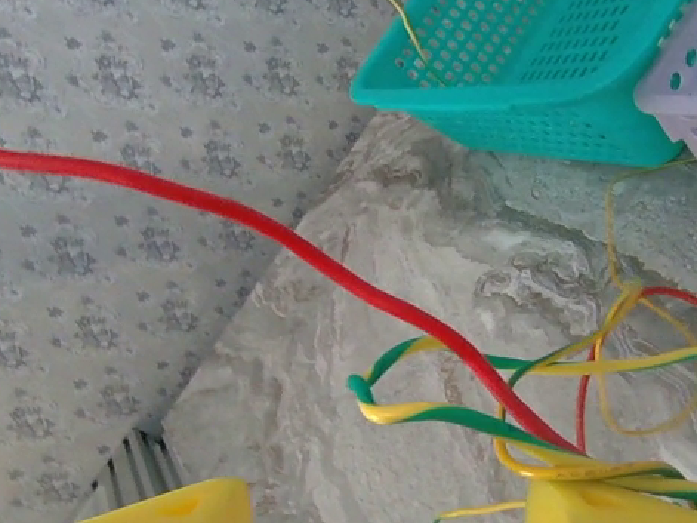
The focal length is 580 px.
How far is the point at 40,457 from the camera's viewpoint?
0.635 metres

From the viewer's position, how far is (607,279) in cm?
32.0

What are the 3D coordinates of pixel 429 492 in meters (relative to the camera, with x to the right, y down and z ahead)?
(0.047, 0.134, 0.328)

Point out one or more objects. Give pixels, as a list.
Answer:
- yellow-green twisted wires [425,417]

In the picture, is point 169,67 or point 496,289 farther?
point 169,67

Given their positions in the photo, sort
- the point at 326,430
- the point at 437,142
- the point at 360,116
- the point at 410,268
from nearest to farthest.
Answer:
the point at 326,430
the point at 410,268
the point at 437,142
the point at 360,116

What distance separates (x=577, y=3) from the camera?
48.5cm

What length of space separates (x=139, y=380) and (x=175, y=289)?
0.366ft

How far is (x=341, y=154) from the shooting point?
2.365 ft

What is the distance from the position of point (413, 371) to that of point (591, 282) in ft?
0.433

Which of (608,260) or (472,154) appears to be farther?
(472,154)

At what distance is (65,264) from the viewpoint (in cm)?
60.6

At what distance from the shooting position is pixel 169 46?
60.6 centimetres

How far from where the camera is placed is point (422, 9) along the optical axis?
0.466 meters

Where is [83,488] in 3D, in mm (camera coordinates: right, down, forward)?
(-302, 259, 665)

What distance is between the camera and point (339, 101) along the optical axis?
0.704m

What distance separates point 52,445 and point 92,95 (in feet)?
1.225

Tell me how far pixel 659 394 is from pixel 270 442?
30.5cm
